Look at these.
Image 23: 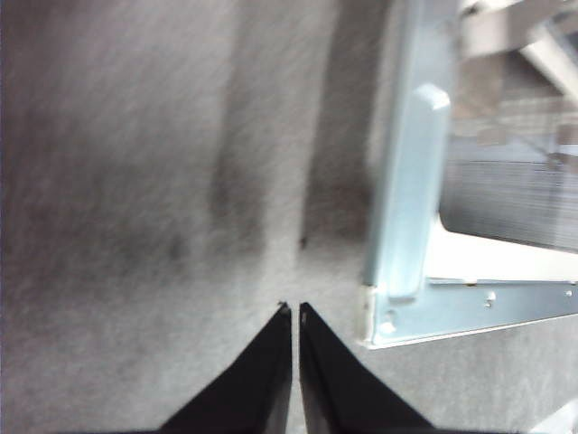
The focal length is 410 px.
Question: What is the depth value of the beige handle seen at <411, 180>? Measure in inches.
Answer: 5.3 inches

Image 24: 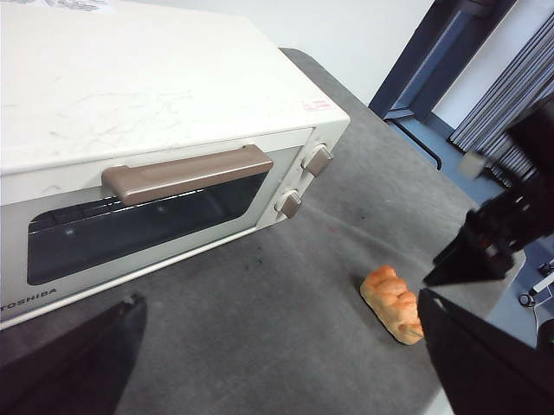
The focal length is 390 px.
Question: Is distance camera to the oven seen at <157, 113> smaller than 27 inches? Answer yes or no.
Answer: Yes

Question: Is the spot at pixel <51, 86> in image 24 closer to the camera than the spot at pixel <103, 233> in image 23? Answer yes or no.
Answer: No

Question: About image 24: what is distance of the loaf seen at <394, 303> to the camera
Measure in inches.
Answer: 20.0 inches

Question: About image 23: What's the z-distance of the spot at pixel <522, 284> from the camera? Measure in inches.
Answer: 8.3 inches

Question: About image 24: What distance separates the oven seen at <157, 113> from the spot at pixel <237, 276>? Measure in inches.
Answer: 9.6 inches

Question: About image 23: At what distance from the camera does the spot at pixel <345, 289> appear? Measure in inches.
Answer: 7.3 inches

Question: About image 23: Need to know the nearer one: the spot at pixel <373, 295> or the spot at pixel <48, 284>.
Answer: The spot at pixel <48, 284>

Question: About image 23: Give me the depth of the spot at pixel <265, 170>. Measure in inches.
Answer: 5.9 inches

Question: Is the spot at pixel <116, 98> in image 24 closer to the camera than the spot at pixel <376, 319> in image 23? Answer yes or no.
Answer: No

